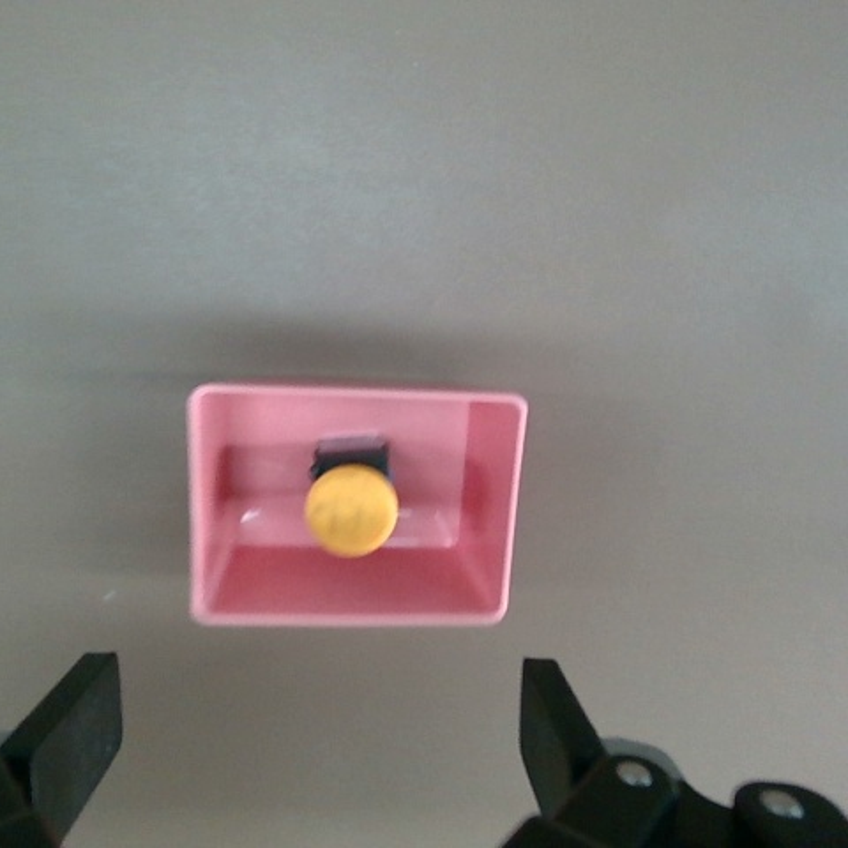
the yellow button width (real) ... 4 centimetres
depth reading for the yellow button ... 29 centimetres
